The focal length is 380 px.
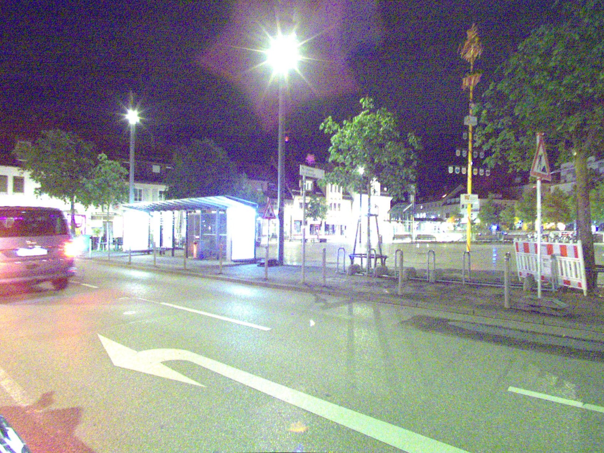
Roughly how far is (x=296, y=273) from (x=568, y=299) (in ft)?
22.4

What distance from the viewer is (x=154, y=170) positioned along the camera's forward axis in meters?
41.0

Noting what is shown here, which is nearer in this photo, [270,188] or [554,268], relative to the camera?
[554,268]

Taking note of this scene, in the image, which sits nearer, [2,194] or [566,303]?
[566,303]

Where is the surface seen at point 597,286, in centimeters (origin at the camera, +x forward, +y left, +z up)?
(834, -631, -125)

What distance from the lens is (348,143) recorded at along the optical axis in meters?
11.2

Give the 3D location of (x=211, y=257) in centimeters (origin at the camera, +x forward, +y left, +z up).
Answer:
(1805, 438, -147)

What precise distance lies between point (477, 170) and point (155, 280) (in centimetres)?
2049

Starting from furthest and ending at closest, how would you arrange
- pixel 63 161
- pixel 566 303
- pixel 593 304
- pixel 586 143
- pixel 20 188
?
pixel 20 188 > pixel 63 161 > pixel 586 143 > pixel 593 304 > pixel 566 303

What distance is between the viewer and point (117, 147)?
41.0m

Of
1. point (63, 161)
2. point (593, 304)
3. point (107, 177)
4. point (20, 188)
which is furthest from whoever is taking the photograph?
point (20, 188)

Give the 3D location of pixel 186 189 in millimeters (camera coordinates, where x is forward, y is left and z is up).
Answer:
(34864, 10850, 3372)

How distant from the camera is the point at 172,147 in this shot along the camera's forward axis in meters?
46.5

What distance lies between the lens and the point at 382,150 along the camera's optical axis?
1150cm

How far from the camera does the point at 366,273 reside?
1152 cm

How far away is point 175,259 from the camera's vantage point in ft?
58.2

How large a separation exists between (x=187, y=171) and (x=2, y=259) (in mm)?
25200

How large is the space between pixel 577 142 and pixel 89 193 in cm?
2464

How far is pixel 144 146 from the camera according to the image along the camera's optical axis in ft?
144

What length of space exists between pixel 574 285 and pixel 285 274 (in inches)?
281

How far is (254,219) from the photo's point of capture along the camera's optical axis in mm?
15152

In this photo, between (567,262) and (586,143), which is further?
(586,143)

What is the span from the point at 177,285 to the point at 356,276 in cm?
505
